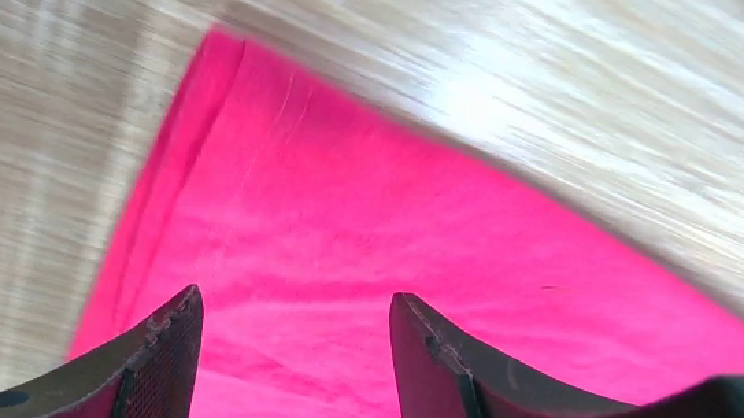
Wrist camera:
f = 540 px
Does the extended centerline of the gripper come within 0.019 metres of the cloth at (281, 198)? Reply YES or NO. YES
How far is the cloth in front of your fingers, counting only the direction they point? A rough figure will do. Only counting the approach direction, the cloth is forward of the fingertip plane by 0.04 metres.
